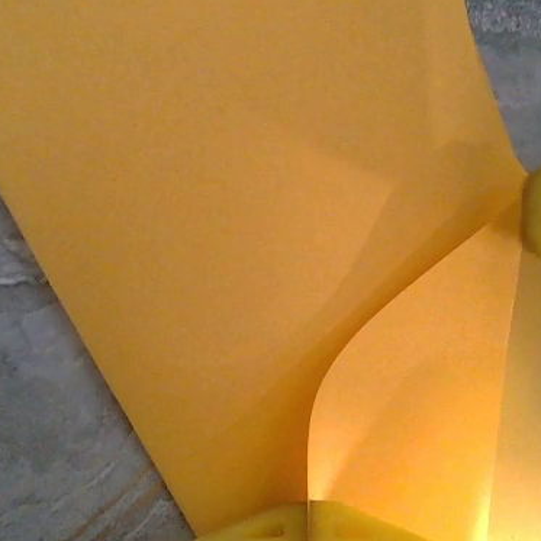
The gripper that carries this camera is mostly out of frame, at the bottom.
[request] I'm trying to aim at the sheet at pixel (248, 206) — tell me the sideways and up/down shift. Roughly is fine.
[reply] Left by 0 in, then up by 2 in.
